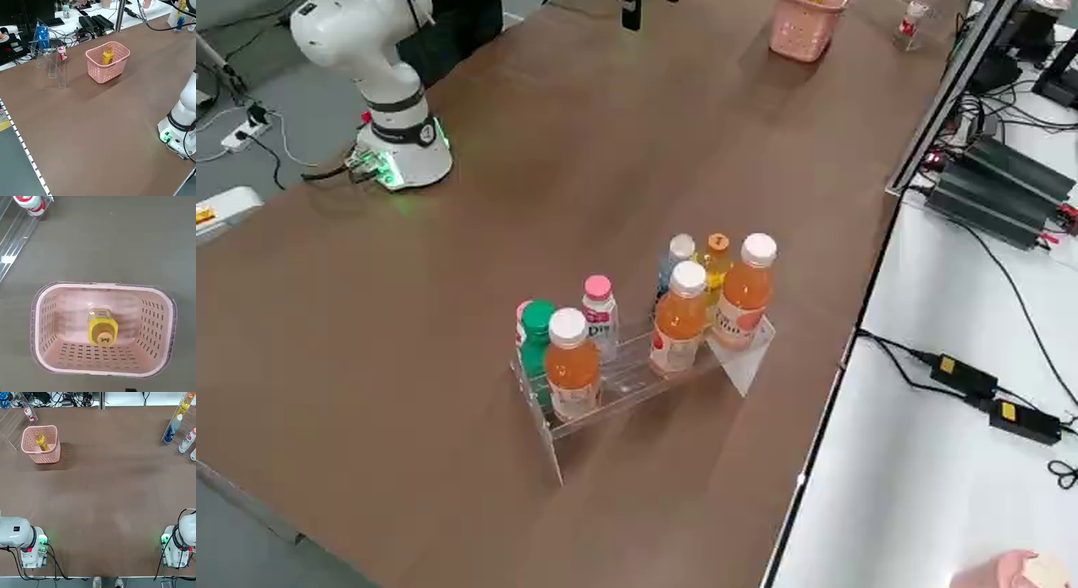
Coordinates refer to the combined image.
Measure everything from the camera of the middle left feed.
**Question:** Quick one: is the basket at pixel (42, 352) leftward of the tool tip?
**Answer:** Yes

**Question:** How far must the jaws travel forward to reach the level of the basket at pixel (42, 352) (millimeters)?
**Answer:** 312

